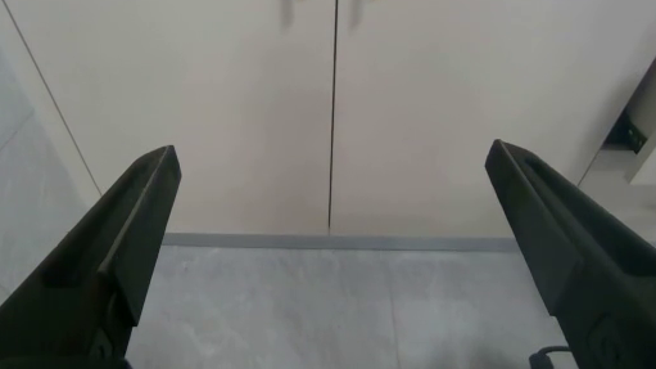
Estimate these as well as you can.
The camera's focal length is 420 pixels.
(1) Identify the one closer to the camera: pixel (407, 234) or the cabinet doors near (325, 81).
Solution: That's the cabinet doors near (325, 81).
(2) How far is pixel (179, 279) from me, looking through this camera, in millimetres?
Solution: Pixel (179, 279) sits about 809 mm away.
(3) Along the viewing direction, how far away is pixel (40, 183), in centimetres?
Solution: 60.4 cm, roughly.
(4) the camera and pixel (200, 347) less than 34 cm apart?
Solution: no
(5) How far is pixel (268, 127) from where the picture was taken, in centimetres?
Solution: The camera is 58.7 cm from pixel (268, 127).
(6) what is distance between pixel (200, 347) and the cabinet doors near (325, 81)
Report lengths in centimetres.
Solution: Estimated: 50.4 cm.
